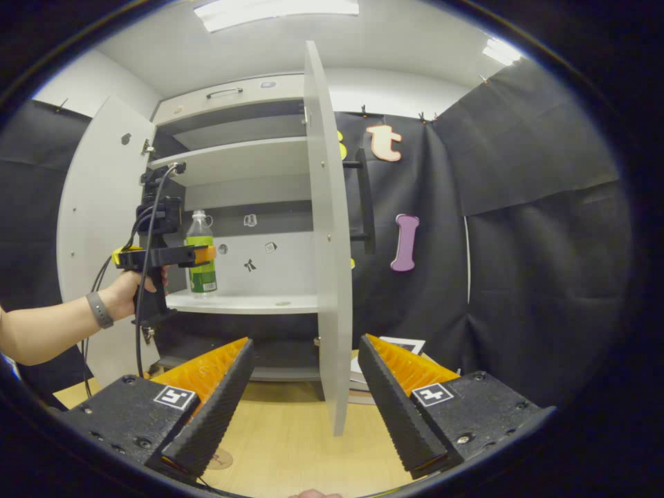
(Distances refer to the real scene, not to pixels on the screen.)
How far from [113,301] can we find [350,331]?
0.309 metres

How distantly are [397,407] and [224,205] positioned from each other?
2.628ft

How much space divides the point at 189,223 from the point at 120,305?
1.947ft

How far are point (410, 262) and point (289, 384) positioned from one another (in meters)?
0.791

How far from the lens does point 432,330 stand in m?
1.032

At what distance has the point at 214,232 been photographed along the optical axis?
702 millimetres

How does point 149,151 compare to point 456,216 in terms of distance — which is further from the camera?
point 456,216

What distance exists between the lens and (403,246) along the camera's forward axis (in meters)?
1.019

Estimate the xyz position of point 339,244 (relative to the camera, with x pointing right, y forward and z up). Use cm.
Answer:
(0.8, 21.8, 0.5)

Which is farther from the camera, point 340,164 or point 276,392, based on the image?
point 276,392

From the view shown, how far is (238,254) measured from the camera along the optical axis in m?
0.707

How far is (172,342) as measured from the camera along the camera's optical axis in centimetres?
53.4

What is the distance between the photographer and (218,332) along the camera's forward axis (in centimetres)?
75.9

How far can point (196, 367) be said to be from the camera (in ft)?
0.282

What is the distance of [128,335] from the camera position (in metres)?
0.327

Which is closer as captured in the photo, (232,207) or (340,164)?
(340,164)

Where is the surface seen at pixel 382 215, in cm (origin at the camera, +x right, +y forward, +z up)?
(23.9, 101.6, 17.8)
